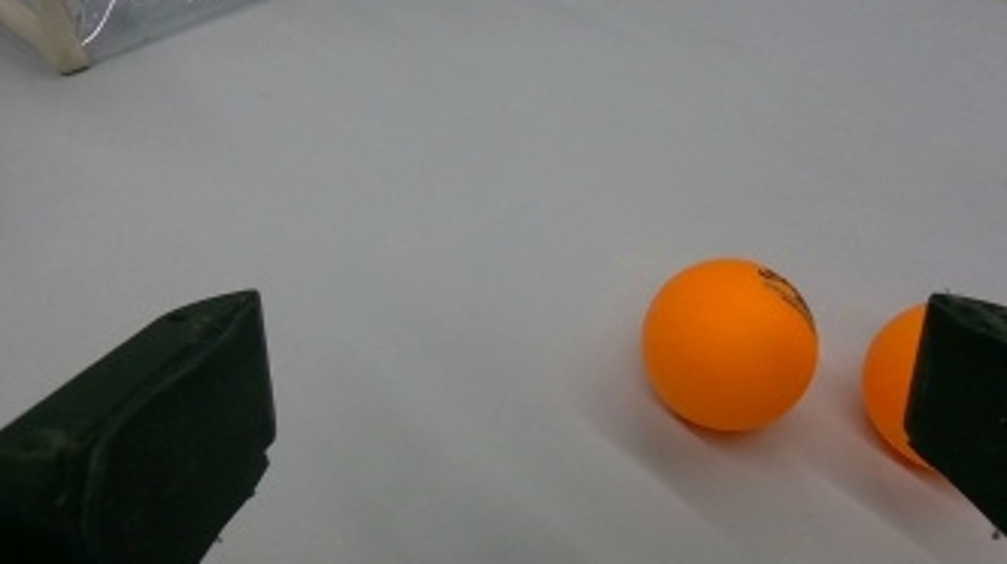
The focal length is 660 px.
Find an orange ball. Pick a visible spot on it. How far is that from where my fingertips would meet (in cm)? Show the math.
Where the fingertips would meet: at (584, 310), depth ~ 11.2 cm
Orange ball: at (893, 350), depth ~ 15.1 cm
Ahead = object depth - fingertip depth = 15.1 - 11.2 = 3.9 cm
Right of the fingertips ~ 7.4 cm
Down from the fingertips ~ 1.1 cm
Straight-line distance = sqrt(ahead**2 + right**2 + down**2) = sqrt(3.9**2 + 7.4**2 + 1.1**2) = 8.4 cm
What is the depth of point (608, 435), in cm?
16.2
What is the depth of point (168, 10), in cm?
29.1
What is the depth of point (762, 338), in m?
0.14
